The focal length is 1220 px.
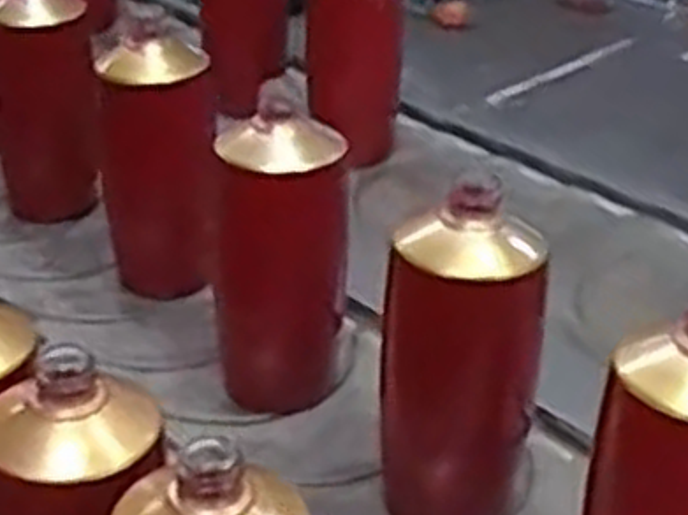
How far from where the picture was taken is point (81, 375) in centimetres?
50.7

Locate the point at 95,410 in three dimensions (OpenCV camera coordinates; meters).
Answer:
(-0.105, 0.064, 0.511)

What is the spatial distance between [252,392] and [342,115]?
1.234ft

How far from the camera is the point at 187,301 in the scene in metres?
0.859

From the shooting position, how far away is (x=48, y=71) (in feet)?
3.058

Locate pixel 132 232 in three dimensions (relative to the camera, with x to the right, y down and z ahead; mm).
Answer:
(-160, -19, 916)

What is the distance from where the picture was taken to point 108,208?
3.074ft

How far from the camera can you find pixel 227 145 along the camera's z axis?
69.3 cm

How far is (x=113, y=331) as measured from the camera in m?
0.800

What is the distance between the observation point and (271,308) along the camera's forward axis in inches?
29.77

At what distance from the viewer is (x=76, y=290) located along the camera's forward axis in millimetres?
857

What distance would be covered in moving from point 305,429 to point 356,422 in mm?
34

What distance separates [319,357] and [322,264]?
6.3 cm

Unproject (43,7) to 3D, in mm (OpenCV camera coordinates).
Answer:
(-223, -184, 890)

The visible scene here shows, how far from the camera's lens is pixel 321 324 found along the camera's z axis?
77.1 cm
